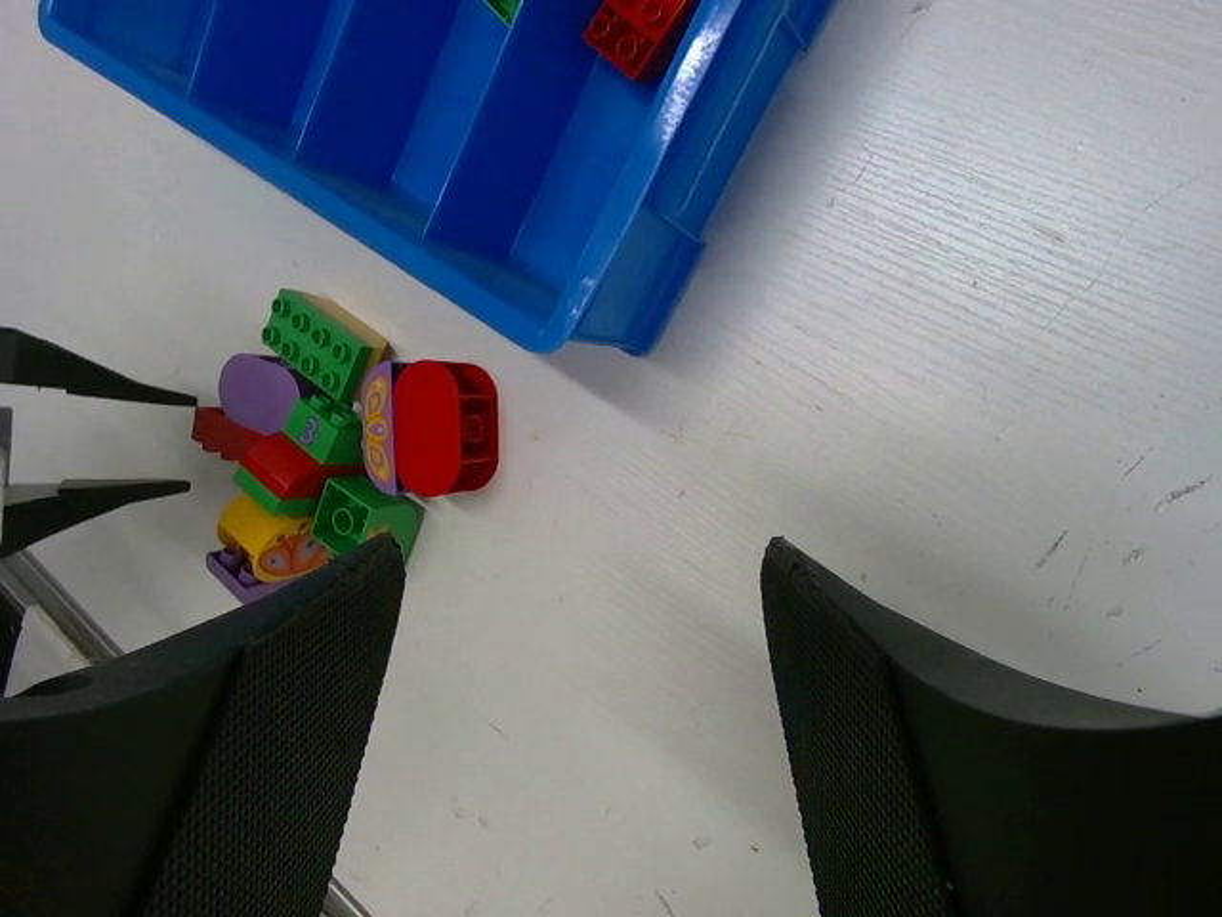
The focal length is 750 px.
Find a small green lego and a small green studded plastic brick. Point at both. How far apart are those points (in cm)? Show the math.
Small green lego: at (354, 514), depth ≈ 35.8 cm
Small green studded plastic brick: at (316, 344), depth ≈ 37.2 cm
Gap in the image plane ≈ 8.7 cm
Depth gap = 37.2 - 35.8 = 1.4 cm
Total distance = √(gap in the image plane² + depth gap²) = √(8.7² + 1.4²) = 8.8 cm
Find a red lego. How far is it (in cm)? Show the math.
Position in the image: (447, 434)
Edge pixels: (445, 363), (445, 493)
Span in the image = 493 - 363 = 130 px
Physical span ≈ 5.9 cm
Distance = focal length × physical span / span in the image = 750 × 5.9 / 130 = 34.0 cm
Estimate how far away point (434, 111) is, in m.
0.36
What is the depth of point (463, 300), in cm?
26.8
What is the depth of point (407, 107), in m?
0.36
